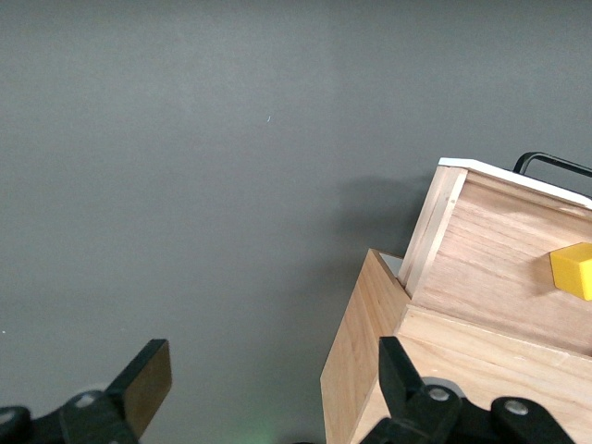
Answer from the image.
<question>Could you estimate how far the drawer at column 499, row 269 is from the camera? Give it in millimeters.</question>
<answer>455</answer>
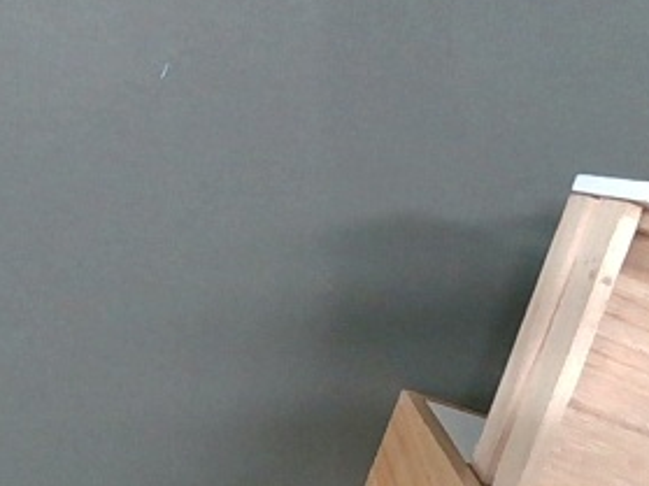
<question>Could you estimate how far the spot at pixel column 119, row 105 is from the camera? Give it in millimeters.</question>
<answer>550</answer>
